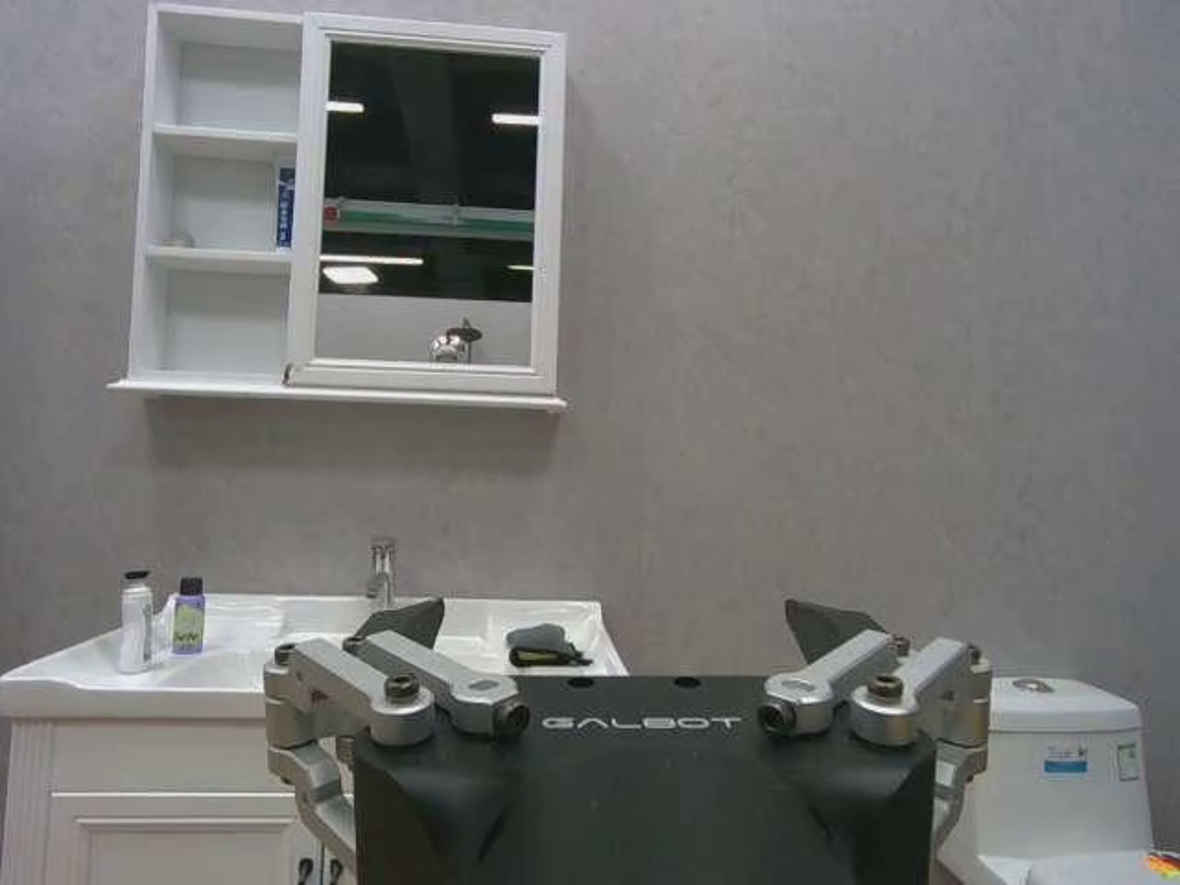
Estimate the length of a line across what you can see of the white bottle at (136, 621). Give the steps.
Actual size ≈ 14.5 cm
Edge pixels: (133, 672), (139, 571)
Apparent size = √((139 - 133)² + (672 - 571)²) = 101 px
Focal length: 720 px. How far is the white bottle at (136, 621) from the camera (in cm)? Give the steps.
Distance = focal length · actual size / apparent size = 720 · 14.5 / 101 = 103.4 cm
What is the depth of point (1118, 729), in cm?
127.9
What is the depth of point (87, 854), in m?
0.870
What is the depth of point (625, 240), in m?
1.397
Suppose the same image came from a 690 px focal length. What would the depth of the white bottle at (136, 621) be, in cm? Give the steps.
Distance = focal length · actual size / apparent size = 690 · 14.5 / 101 = 99.1 cm
